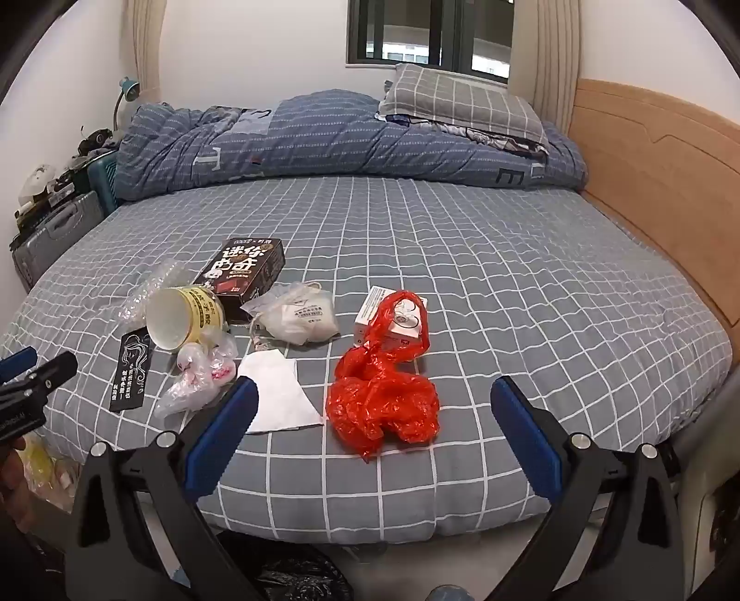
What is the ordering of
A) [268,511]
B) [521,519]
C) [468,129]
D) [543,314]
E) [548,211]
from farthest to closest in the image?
1. [468,129]
2. [548,211]
3. [543,314]
4. [521,519]
5. [268,511]

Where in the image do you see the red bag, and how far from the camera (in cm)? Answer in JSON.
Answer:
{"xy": [383, 398], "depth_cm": 22.3}

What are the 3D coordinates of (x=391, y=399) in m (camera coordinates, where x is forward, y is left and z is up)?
(0.224, -0.012, -0.080)

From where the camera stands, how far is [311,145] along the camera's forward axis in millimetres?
809

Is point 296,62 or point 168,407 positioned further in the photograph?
point 296,62

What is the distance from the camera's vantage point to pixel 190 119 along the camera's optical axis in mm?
817

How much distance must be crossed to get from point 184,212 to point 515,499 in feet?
3.19

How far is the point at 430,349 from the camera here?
12.69 inches

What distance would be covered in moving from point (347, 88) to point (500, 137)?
0.69 meters

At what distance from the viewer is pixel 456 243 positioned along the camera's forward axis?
0.54 m

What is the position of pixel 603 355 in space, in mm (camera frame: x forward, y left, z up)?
(293, -308, -74)

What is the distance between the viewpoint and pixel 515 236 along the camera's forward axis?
0.58 m

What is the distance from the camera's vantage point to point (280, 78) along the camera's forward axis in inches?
36.27

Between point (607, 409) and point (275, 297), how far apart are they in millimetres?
437

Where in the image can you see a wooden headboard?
(656, 185)

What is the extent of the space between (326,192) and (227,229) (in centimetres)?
31.7

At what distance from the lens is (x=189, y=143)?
0.78m

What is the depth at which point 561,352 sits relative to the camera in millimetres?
313

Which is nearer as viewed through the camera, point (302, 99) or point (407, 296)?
point (407, 296)
